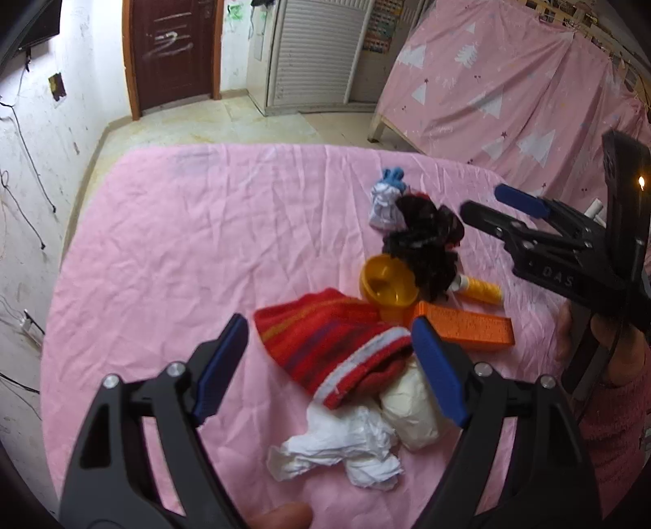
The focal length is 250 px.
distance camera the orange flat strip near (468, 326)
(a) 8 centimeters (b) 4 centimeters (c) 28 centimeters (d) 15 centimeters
d
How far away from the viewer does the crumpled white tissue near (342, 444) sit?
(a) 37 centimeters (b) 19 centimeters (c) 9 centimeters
c
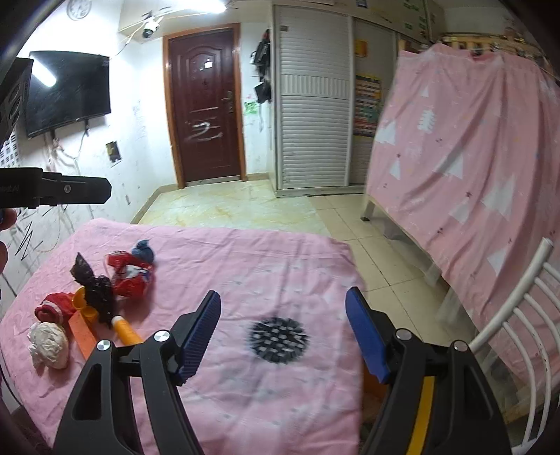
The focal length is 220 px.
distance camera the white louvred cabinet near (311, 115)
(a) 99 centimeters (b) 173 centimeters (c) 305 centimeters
b
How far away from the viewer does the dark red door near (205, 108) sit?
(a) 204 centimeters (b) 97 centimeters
a
